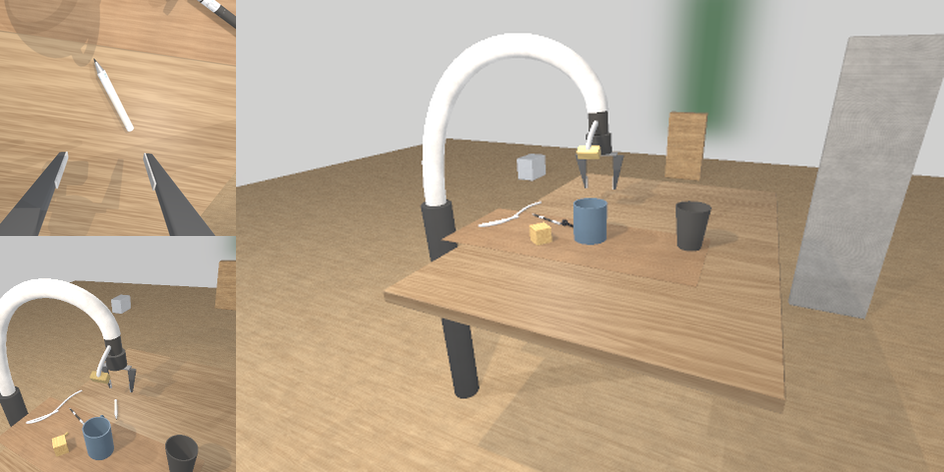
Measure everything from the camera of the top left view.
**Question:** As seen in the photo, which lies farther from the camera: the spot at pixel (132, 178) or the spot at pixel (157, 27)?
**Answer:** the spot at pixel (132, 178)

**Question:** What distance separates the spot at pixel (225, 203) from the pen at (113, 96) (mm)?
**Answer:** 1866 mm

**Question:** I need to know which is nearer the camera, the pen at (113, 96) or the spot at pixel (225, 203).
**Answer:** the pen at (113, 96)

